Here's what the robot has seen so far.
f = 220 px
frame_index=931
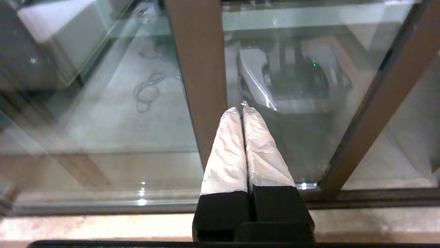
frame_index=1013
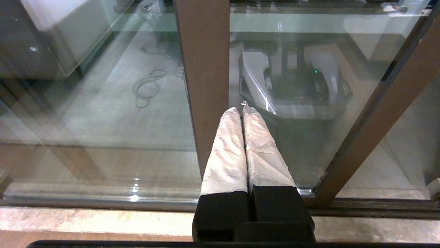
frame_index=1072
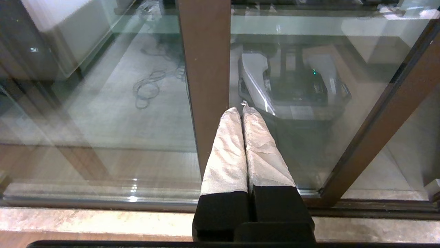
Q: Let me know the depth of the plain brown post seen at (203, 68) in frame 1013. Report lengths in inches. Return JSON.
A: {"estimate_in": 16.2}
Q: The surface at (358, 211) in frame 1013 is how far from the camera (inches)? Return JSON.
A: {"estimate_in": 36.2}
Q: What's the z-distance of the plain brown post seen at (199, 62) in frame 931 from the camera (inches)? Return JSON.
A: {"estimate_in": 15.8}
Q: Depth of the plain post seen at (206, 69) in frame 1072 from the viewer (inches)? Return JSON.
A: {"estimate_in": 16.4}
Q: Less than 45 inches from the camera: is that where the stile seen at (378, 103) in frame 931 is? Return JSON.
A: {"estimate": true}
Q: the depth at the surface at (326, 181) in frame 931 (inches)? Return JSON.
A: {"estimate_in": 35.9}
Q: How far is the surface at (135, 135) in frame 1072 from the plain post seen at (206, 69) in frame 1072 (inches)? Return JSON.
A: {"estimate_in": 15.5}
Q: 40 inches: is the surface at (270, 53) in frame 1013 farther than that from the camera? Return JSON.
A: {"estimate": false}
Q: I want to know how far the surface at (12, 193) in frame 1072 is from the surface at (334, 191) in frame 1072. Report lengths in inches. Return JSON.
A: {"estimate_in": 59.8}
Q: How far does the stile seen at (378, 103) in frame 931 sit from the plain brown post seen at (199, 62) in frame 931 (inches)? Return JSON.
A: {"estimate_in": 19.2}
